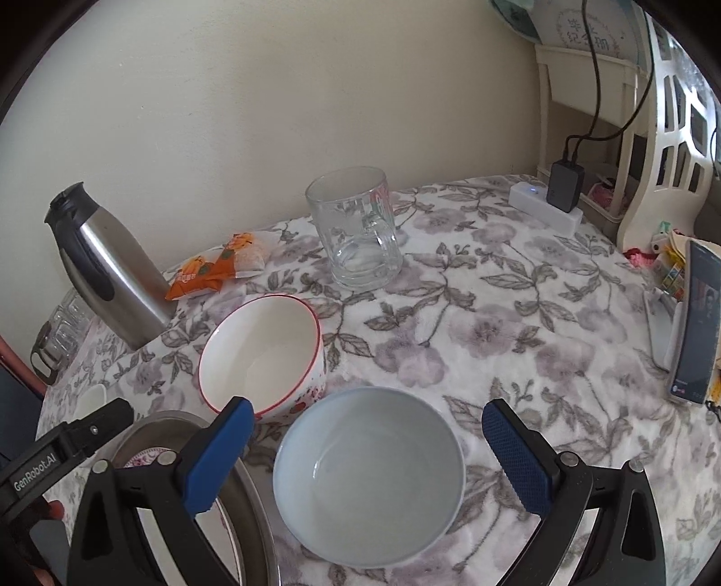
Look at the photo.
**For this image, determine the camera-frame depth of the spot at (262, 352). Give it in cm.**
Approximately 27.1 centimeters.

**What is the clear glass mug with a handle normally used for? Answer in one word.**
Drinking

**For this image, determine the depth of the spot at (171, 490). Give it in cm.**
Approximately 4.9 centimeters.

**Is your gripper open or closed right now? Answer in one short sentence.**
My gripper is open.

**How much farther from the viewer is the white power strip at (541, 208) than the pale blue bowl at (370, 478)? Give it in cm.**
Approximately 14.8 centimeters.

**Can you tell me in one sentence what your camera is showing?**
My gripper is over a table with a floral cloth, which holds bowls, a glass mug, a steel jug, orange packets and a phone, with a plugged-in black adapter near the wall.

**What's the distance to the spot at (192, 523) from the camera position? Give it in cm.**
Approximately 4.1 centimeters.

